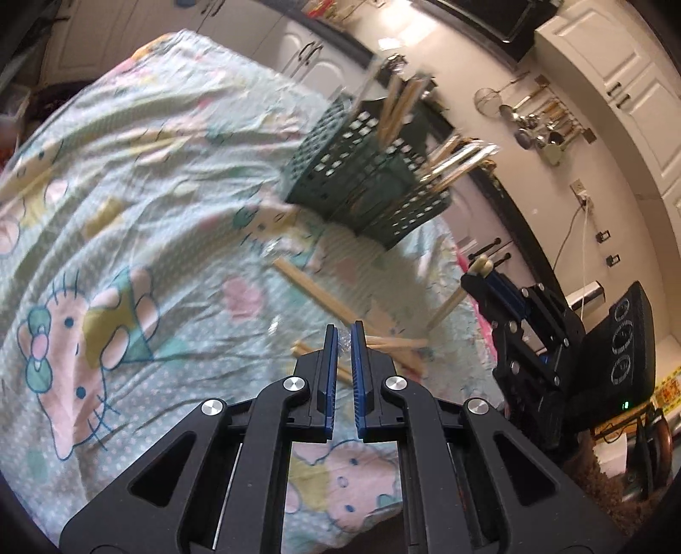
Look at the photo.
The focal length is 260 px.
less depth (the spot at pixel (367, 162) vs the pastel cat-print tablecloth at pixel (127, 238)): the pastel cat-print tablecloth at pixel (127, 238)
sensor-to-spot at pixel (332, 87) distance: 0.917 m
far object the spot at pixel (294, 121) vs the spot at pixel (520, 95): the spot at pixel (520, 95)
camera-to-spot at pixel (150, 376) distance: 0.113 m
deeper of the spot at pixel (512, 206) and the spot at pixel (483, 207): the spot at pixel (512, 206)
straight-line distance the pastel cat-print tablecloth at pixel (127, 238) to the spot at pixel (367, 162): 0.221 m
